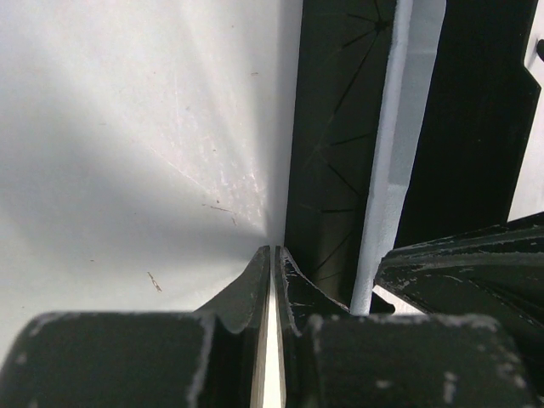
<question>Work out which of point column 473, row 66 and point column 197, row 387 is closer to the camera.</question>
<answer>Point column 197, row 387 is closest.</answer>
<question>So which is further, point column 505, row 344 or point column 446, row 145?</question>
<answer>It's point column 446, row 145.</answer>
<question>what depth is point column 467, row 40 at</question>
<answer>Point column 467, row 40 sits about 6.1in away.</answer>
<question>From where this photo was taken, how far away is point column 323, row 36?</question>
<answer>Close to 4.6in.</answer>
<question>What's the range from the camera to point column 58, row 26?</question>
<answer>3.8in, roughly.</answer>
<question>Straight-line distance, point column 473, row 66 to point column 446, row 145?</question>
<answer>approx 1.5in</answer>
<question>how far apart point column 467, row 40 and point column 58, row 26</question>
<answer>Straight line: 6.5in.</answer>
